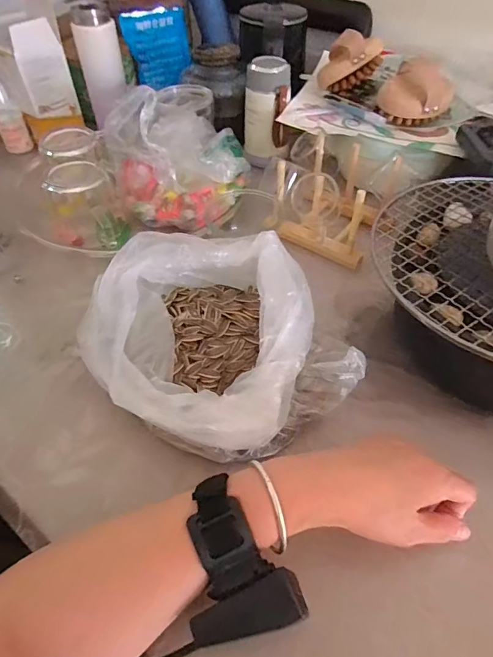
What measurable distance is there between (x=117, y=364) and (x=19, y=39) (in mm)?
623

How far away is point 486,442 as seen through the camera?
15.30 inches

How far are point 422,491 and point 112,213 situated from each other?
19.24 inches

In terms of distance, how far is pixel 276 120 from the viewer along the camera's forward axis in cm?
62.0

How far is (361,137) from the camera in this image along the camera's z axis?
0.57 metres

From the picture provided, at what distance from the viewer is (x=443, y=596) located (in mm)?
314

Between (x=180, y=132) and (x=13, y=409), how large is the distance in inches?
13.58

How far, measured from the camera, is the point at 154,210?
1.908ft

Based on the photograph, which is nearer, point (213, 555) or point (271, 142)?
point (213, 555)

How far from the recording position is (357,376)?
38.8 cm

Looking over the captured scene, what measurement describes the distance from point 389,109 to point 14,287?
21.73 inches

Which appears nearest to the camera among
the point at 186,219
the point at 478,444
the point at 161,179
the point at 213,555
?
the point at 213,555

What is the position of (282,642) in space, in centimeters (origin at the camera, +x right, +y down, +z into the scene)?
(2.5, 21.6, 29.3)

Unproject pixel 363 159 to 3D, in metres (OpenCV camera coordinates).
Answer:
(0.153, -0.223, 0.562)

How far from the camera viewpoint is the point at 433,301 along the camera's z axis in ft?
1.22

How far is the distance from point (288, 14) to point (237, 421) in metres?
0.73

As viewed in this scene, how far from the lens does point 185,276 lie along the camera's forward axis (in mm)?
430

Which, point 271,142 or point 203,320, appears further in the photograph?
point 271,142

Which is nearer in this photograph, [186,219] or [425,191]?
[425,191]

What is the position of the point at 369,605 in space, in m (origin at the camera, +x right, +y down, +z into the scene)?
(0.090, 0.203, 0.312)

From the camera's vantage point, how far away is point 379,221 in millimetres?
448

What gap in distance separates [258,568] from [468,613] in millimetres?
161

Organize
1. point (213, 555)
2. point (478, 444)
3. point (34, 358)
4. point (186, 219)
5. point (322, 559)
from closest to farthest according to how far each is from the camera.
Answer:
point (213, 555) → point (322, 559) → point (478, 444) → point (34, 358) → point (186, 219)
